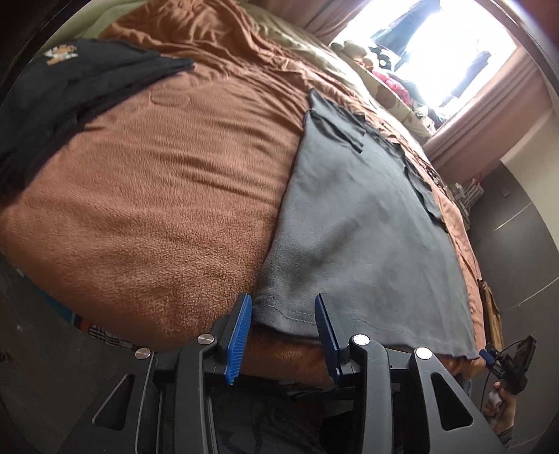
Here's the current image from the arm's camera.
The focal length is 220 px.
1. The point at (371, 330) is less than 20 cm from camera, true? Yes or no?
Yes.
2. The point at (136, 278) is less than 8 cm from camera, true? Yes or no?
No.
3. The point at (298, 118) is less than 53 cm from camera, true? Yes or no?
Yes.
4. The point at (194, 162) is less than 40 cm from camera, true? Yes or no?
Yes.
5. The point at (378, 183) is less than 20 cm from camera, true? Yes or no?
No.
